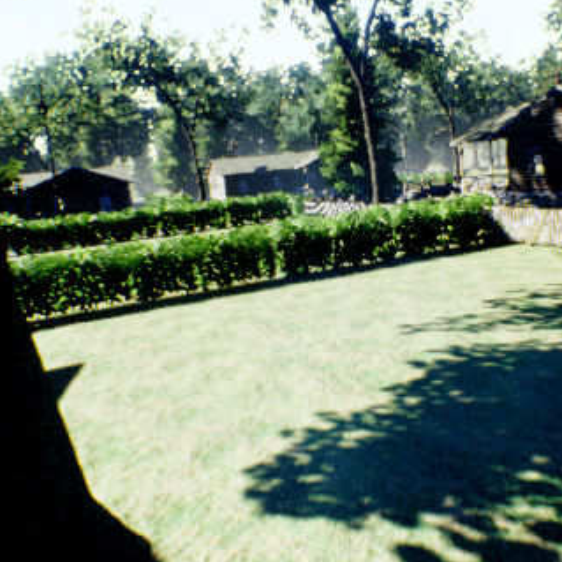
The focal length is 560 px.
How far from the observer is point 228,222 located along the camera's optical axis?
4469 cm

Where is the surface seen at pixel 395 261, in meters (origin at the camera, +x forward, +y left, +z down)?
(19.86, -4.14, -0.71)

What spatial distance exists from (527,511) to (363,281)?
12.1 meters

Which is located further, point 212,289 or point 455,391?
point 212,289

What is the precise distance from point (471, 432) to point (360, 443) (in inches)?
55.2

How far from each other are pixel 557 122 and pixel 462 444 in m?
27.5

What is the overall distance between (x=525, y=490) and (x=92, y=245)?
3878 centimetres

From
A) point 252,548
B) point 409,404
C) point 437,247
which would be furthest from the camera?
point 437,247

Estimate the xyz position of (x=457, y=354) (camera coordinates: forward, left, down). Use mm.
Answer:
(9747, -3119, 1296)

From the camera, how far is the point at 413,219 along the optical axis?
20.1m

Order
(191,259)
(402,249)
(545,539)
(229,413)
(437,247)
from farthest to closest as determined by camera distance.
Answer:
(437,247)
(402,249)
(191,259)
(229,413)
(545,539)

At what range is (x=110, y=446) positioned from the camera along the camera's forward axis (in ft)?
27.1

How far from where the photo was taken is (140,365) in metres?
11.7

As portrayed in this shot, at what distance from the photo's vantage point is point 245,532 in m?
5.80

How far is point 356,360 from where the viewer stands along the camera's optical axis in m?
10.2

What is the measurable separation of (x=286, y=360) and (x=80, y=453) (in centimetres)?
390

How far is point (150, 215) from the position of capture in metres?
42.0

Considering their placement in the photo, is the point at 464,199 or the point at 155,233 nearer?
the point at 464,199

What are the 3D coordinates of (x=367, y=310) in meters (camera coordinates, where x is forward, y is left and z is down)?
(13.56, -2.12, 0.71)

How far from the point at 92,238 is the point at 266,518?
1498 inches

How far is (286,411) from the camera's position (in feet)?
27.9

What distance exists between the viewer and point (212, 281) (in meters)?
18.4

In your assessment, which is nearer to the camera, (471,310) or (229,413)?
(229,413)
